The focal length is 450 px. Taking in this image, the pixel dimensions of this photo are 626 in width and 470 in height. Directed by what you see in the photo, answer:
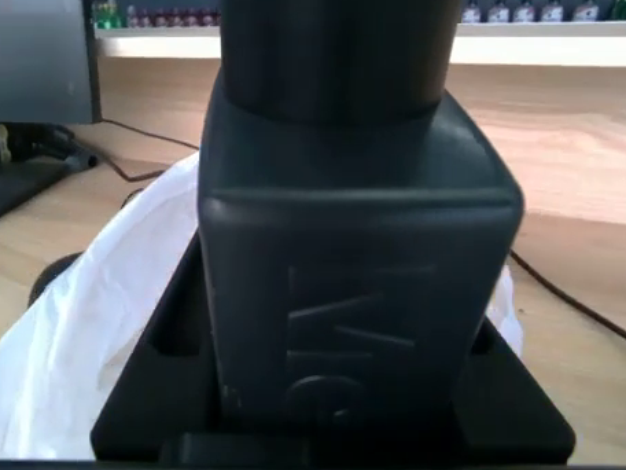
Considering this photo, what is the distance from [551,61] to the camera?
0.333 metres

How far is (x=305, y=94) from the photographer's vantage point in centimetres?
5.7

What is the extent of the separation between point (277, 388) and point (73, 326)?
0.628 feet

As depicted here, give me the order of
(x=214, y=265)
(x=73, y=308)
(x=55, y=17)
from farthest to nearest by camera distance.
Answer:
(x=55, y=17) → (x=73, y=308) → (x=214, y=265)

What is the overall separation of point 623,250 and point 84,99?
516 mm

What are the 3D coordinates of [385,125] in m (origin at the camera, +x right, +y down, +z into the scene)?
(0.009, -0.015, 0.061)

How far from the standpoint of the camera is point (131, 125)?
0.599m

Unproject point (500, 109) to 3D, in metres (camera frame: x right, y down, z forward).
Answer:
(0.177, -0.120, 0.448)

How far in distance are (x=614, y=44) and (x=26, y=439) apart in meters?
0.407

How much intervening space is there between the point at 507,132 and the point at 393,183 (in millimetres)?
451

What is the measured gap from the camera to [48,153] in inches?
24.12

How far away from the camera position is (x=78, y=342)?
221mm

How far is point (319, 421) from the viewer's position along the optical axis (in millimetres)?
71

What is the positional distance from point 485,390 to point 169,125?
1.882 feet

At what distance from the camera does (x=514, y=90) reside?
1.433ft

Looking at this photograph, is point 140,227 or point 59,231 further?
point 59,231

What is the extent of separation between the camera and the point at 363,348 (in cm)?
6.3

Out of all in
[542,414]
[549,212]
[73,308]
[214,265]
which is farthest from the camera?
[549,212]

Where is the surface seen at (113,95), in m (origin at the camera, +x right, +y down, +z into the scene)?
(-0.271, -0.188, 0.581)

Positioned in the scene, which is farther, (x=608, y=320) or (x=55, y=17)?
(x=55, y=17)

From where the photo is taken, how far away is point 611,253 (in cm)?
41.1
